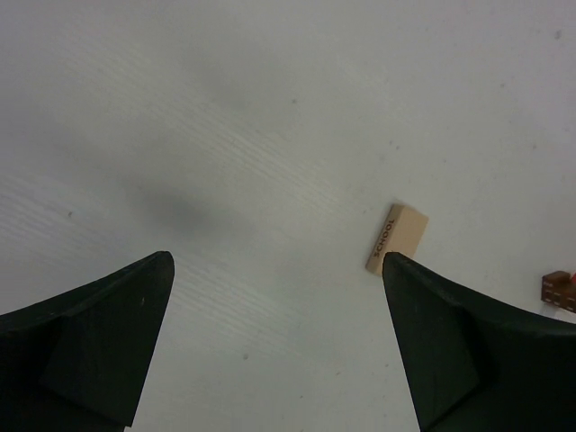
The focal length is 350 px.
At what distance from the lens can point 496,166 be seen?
32.6 centimetres

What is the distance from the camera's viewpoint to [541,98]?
335mm

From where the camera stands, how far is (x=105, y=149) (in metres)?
0.20

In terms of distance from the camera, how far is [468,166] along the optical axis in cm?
31.3

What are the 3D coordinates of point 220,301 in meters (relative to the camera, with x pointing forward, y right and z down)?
(0.246, -0.051, 0.058)

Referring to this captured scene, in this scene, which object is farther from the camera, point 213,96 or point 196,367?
point 196,367

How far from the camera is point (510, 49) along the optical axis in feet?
1.02

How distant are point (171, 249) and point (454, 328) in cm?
18.7

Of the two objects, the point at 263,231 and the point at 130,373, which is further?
the point at 263,231

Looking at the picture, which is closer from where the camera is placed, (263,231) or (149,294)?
(149,294)

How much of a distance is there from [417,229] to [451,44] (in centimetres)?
15.5

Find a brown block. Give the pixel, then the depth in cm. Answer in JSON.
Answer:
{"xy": [558, 288], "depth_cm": 36.4}

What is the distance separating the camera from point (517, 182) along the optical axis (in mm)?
340

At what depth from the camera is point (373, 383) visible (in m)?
0.31

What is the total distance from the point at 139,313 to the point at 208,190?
0.411ft

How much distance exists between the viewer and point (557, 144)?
1.160ft

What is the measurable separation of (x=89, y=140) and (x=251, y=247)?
0.394ft

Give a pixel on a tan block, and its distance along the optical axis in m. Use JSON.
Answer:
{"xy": [396, 236], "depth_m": 0.279}

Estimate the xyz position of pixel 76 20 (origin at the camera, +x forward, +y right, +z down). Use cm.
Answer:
(19.1, -12.0, -10.9)
